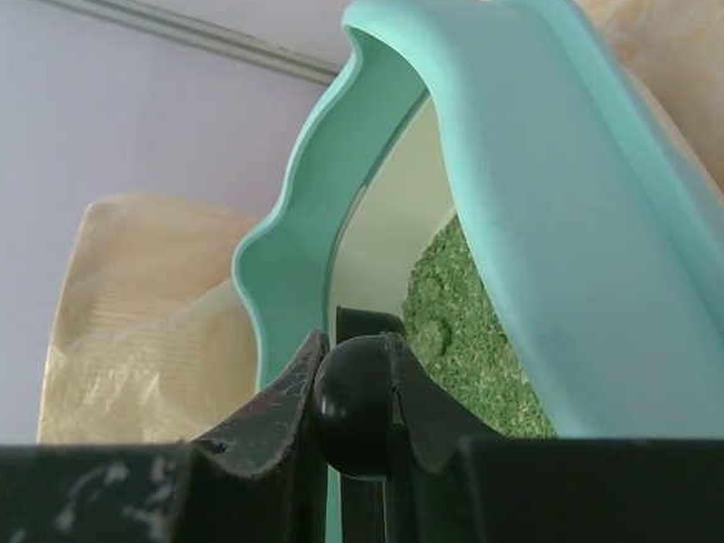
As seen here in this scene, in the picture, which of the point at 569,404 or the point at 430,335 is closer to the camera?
the point at 569,404

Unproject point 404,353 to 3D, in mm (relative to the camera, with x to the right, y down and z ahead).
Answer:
(10, 19, 124)

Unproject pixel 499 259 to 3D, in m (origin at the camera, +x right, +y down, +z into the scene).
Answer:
(0.042, -0.004, 0.165)

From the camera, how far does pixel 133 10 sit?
0.757 m

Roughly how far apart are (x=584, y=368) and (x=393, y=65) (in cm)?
23.0

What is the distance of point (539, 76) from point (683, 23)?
15.1 cm

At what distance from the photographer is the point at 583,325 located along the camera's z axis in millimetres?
150

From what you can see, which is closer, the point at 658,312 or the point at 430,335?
the point at 658,312

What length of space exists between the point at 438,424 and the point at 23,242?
81.3 centimetres

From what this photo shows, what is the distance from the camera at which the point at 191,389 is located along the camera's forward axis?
0.404 meters

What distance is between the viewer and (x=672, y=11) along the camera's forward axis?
304 mm

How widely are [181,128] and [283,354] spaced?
20.64 inches

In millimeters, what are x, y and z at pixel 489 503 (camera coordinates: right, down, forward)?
(8, 15, 34)

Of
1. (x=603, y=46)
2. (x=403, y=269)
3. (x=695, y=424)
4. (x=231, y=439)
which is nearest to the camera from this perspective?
(x=231, y=439)

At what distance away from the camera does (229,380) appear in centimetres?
41.3

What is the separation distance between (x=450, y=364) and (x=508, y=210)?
28.2 centimetres

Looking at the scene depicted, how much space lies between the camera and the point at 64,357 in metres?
0.380

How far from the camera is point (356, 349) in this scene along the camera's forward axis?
0.114 meters

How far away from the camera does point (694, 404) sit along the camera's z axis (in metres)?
0.143

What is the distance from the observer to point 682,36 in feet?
0.972

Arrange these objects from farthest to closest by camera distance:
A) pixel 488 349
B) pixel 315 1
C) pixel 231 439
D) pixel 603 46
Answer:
pixel 315 1 → pixel 488 349 → pixel 603 46 → pixel 231 439

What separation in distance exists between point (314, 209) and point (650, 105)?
26.7cm

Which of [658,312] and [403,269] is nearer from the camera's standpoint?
[658,312]
